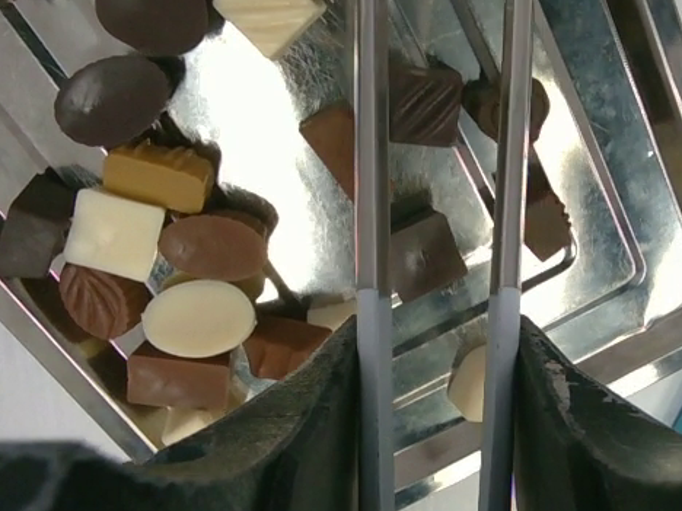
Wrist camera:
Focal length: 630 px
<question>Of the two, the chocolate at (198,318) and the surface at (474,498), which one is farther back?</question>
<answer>the surface at (474,498)</answer>
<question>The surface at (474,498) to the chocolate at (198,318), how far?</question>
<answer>15.6 cm</answer>
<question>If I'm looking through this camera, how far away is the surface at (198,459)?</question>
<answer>7.1 cm</answer>
